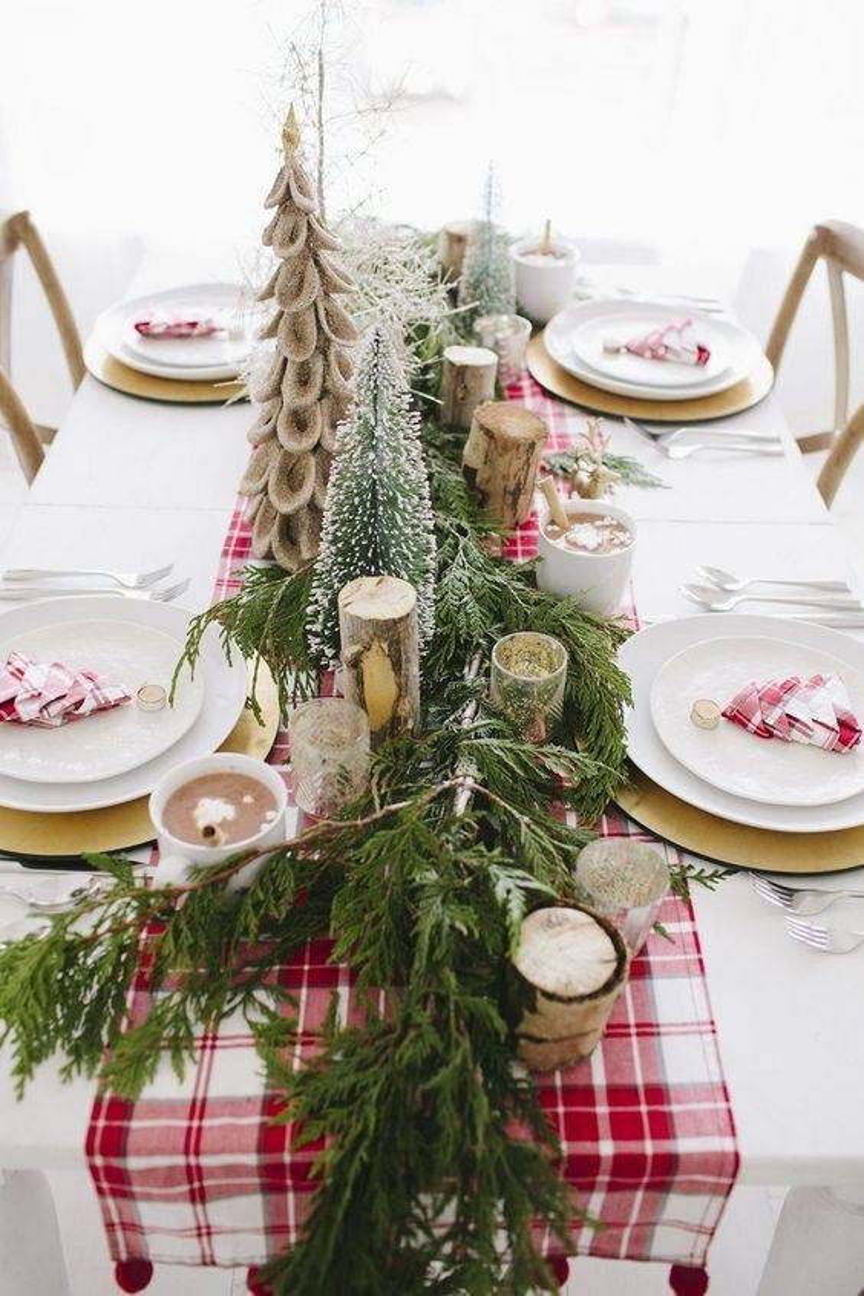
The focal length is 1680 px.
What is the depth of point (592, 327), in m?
2.245
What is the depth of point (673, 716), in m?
1.612
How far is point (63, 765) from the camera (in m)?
1.553
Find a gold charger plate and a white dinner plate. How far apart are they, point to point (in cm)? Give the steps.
Gold charger plate: pixel (648, 406), depth ≈ 210.8 cm
White dinner plate: pixel (648, 316), depth ≈ 228.7 cm
Gap across the image ≈ 15.1 cm
Depth gap = 228.7 - 210.8 = 17.9 cm
Distance = √(gap across the image² + depth gap²) = √(15.1² + 17.9²) = 23.4 cm
